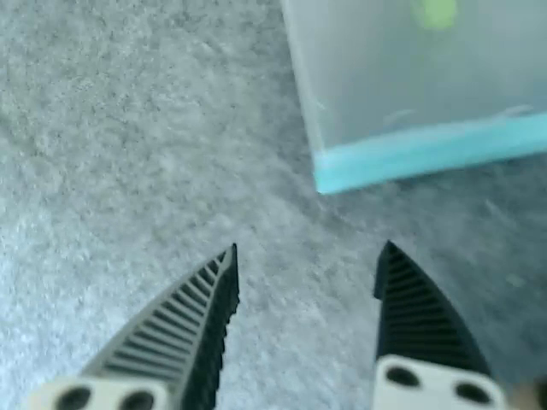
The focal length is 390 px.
Which sits further from the lens, the spot at x=119, y=252 or the spot at x=324, y=102? -> The spot at x=119, y=252.
Is the spot at x=539, y=213 nearer the camera than the spot at x=215, y=288 is? -> No.
At what distance from the camera does the spot at x=249, y=175 appear? I need it in inches. -> ~7.5 inches.
Work out how far the spot at x=121, y=21 is from the camera's viewpoint. I need it in inches. -> ~7.8 inches.
